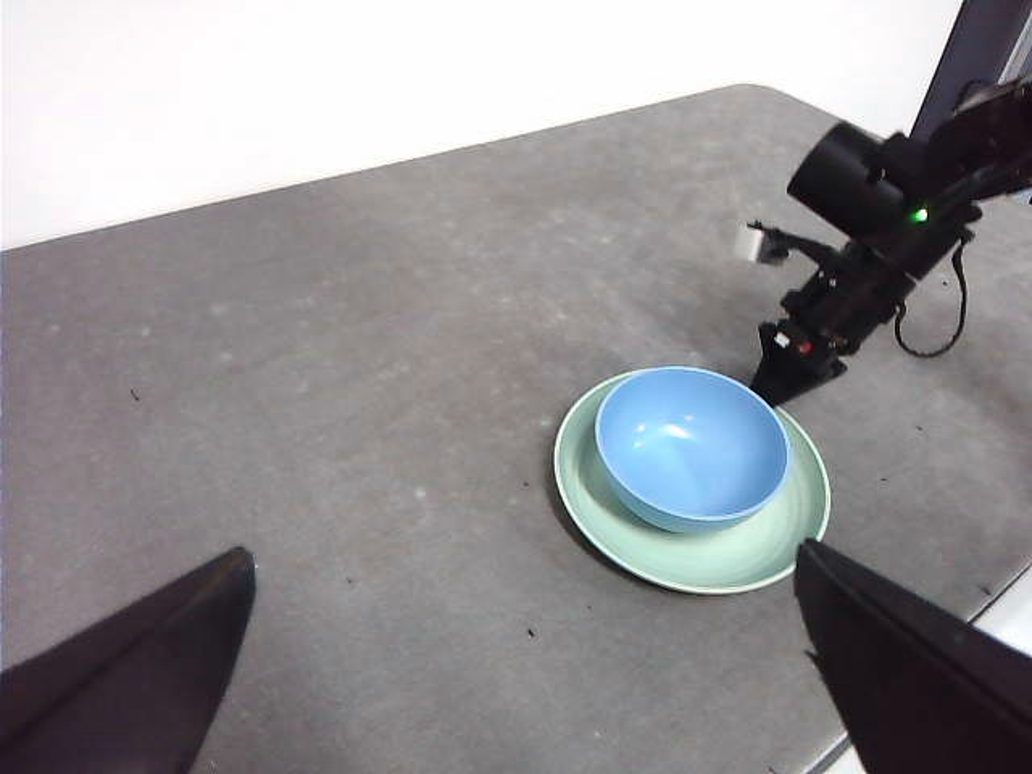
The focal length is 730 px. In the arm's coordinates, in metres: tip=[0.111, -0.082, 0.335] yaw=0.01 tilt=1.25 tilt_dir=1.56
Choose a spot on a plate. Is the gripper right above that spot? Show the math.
Plate: pixel (710, 557)
Where the gripper would land: below the image
Offset right in the image ≈ 0.137 m
Offset up in the image ≈ 0.243 m
Image right, in the arm's axes = (cos(yaw), sin(yaw)) = (cos(0.01), sin(0.01)) = (1.000, 0.010)
Image up, in the arm's axes = (-sin(yaw), cos(yaw)) = (-0.010, 1.000)
Move = offset right · image right + offset up · image up = 0.137 · (1.000, 0.010) + 0.243 · (-0.010, 1.000) = (0.135, 0.244) m
Goal = tip + move = (0.111, -0.082) + (0.135, 0.244) = (0.246, 0.162) m
Length of the move = √(0.135² + 0.244²) = 0.279 m
Lined up (within 0.02 m)? 0.279 ≥ 0.02, so no
